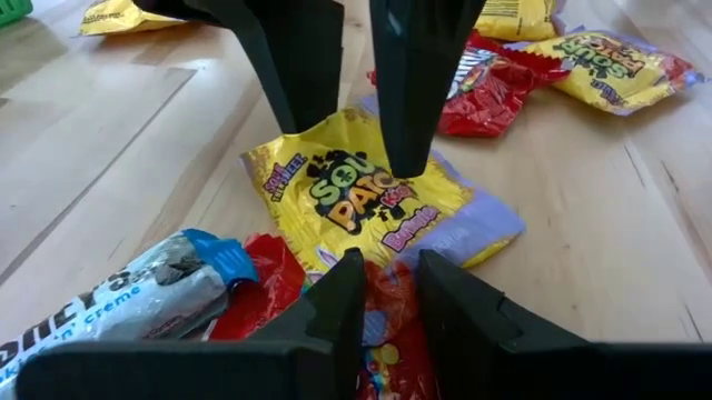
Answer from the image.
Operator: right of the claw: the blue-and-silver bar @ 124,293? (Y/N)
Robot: N
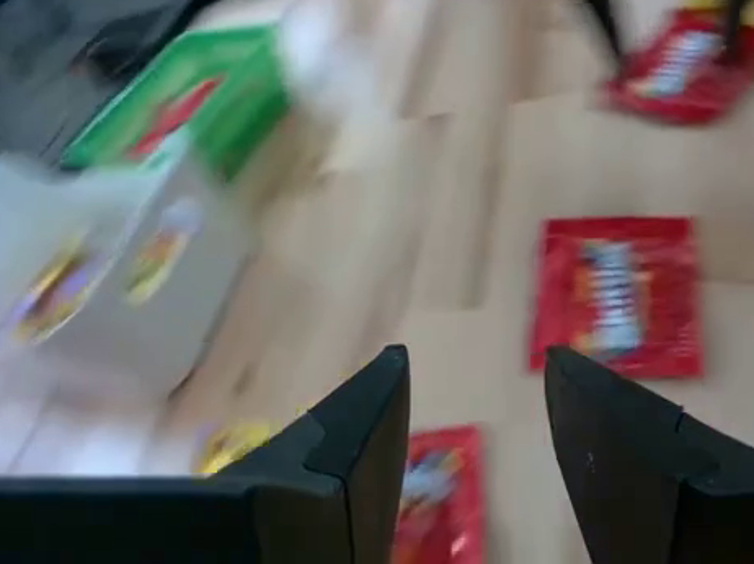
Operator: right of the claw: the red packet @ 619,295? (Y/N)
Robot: Y
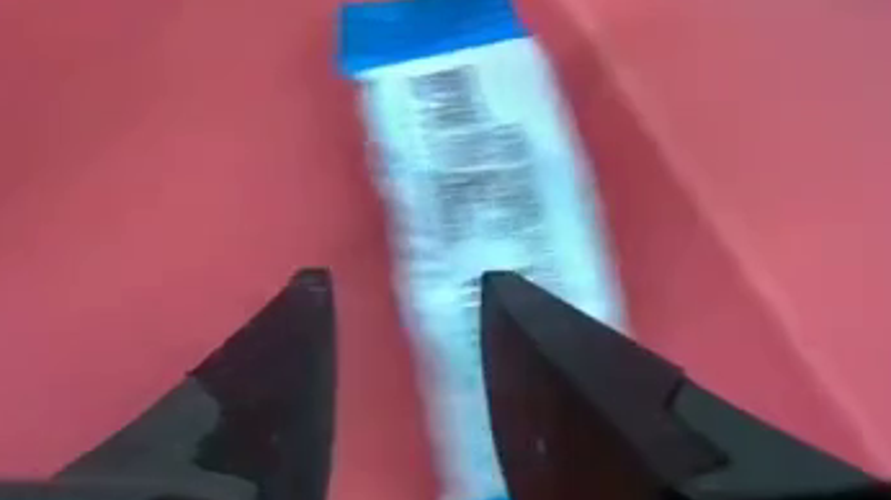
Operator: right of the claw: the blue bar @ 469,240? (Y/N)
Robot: Y
